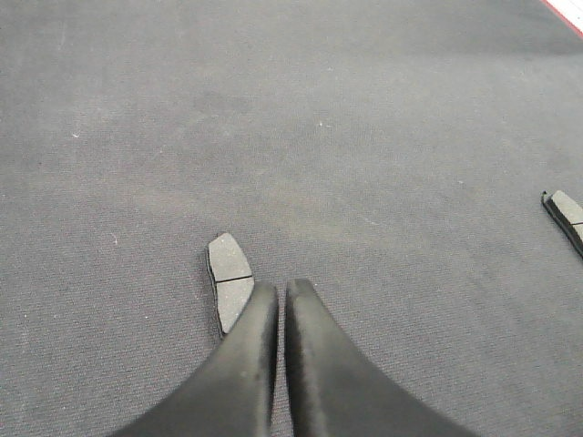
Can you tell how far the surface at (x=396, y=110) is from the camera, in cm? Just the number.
60.6

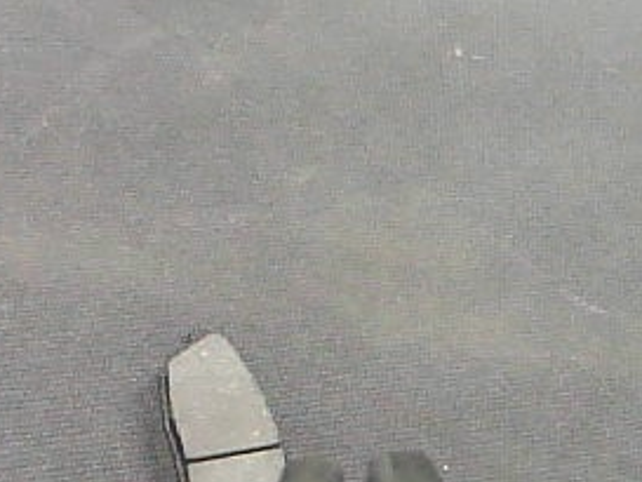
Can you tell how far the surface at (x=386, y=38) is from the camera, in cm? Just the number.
55.5

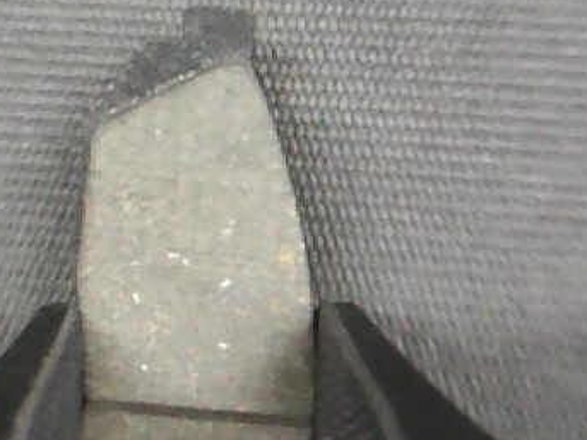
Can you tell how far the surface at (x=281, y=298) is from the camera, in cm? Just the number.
10.3

